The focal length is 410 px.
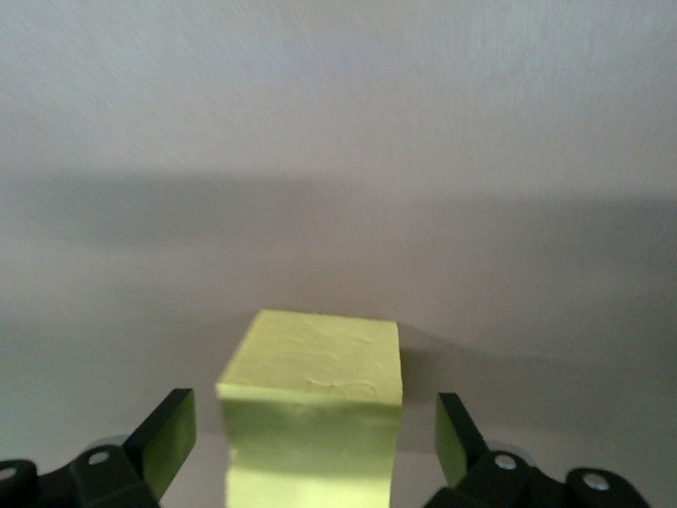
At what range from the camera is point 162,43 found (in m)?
0.158

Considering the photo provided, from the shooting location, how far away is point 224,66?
0.159 meters

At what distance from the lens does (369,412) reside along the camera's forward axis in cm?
13.6

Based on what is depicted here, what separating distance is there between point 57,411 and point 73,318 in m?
0.062

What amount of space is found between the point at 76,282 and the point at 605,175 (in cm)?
23.8

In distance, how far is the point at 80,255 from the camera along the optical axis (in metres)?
0.191

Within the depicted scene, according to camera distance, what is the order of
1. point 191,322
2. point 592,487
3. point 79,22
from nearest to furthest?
point 592,487
point 79,22
point 191,322

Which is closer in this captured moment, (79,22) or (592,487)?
(592,487)

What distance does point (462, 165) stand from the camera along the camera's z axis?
0.535 feet

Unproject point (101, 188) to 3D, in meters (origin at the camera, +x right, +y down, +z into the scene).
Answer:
(-0.106, -0.031, 0.180)

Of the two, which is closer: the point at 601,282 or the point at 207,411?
the point at 601,282

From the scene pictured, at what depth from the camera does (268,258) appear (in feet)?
0.601

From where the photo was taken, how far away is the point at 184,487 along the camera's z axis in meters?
0.232

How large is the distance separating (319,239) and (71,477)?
11.5cm

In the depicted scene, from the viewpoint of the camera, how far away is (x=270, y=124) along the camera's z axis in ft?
0.539

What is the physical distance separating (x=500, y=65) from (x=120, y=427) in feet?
0.832

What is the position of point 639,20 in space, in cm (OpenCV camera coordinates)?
(10.4, -8.3, 14.2)
